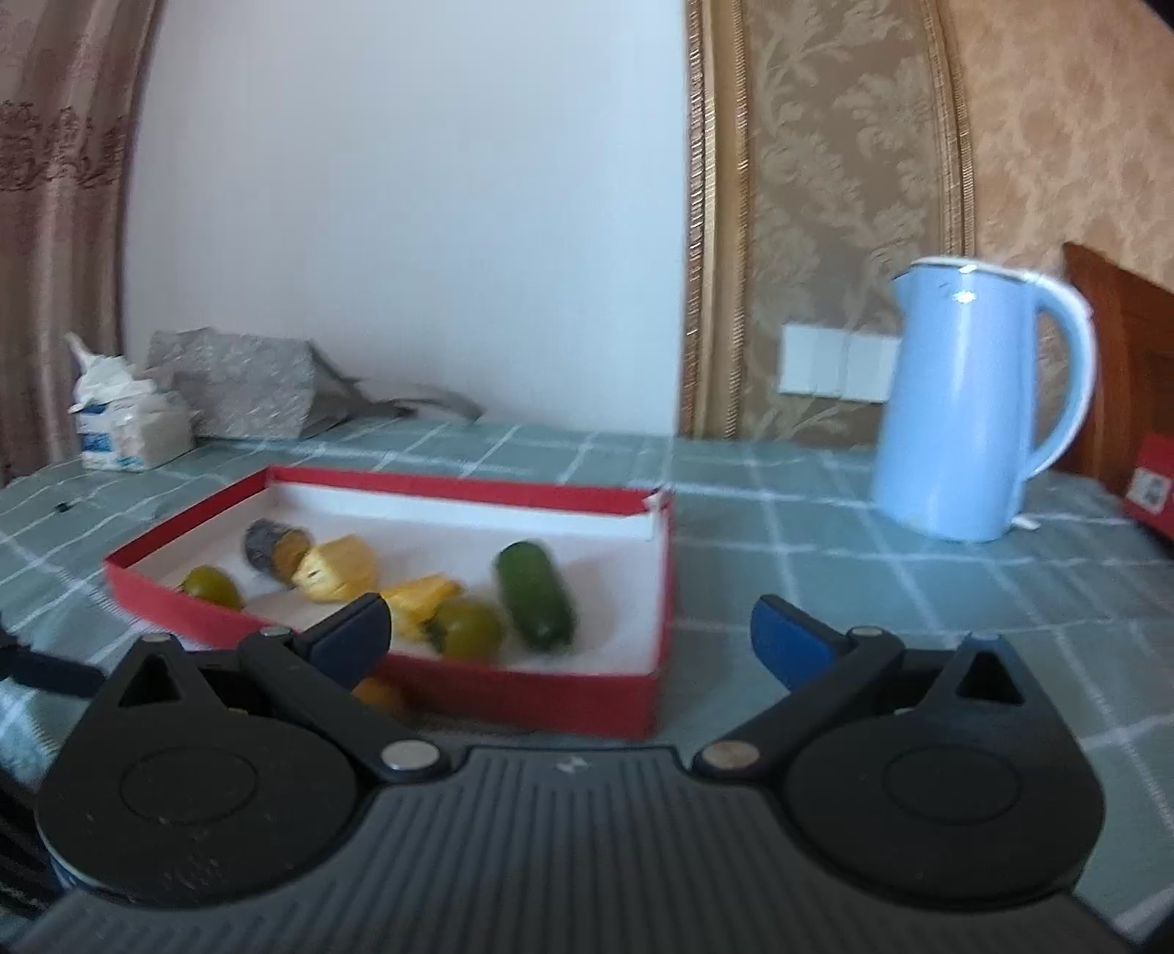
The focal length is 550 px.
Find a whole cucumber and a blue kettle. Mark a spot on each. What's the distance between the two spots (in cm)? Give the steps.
Whole cucumber: pixel (536, 597), depth: about 25.2 cm
Blue kettle: pixel (955, 455), depth: about 37.1 cm
Gap in the image plane: about 34.1 cm
Depth gap = 37.1 - 25.2 = 11.9 cm
Straight-line distance = sqrt(gap in the image plane^2 + depth gap^2) = sqrt(34.1^2 + 11.9^2) = 36.1 cm
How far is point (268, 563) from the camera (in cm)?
27.7
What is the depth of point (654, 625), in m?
0.27
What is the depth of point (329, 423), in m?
0.63
